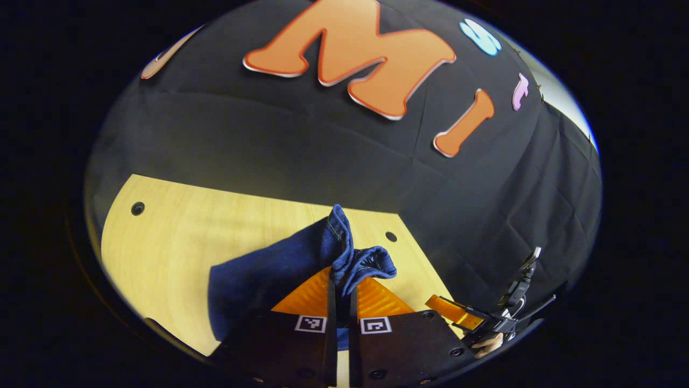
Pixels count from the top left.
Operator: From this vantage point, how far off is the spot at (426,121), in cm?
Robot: 34.2
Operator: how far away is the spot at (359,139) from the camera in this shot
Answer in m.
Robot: 0.370
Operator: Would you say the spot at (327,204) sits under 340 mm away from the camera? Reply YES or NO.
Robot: NO.
